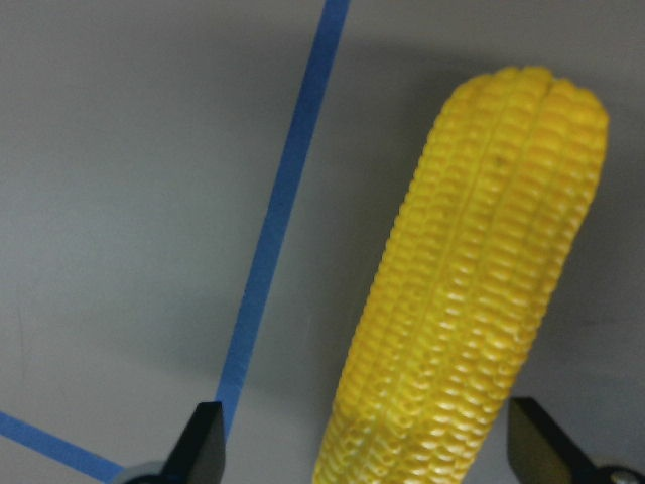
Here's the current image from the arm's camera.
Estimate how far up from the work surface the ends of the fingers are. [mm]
16 mm.
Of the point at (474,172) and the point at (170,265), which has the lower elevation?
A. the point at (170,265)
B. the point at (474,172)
A
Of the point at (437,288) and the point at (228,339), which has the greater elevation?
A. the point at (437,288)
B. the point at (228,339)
A
